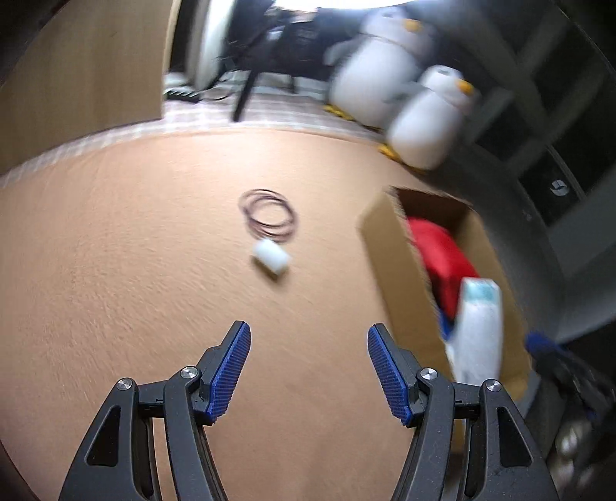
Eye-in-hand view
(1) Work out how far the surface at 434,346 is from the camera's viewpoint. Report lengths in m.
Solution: Close to 0.165 m.
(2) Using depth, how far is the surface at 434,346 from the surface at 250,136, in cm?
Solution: Somewhere around 31.3 cm.
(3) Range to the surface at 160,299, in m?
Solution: I'd say 0.156 m.
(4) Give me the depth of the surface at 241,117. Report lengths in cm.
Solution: Somewhere near 29.5 cm.
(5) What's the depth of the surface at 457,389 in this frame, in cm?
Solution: Looks like 6.5 cm.
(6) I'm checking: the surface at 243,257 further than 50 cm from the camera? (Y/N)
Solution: N.
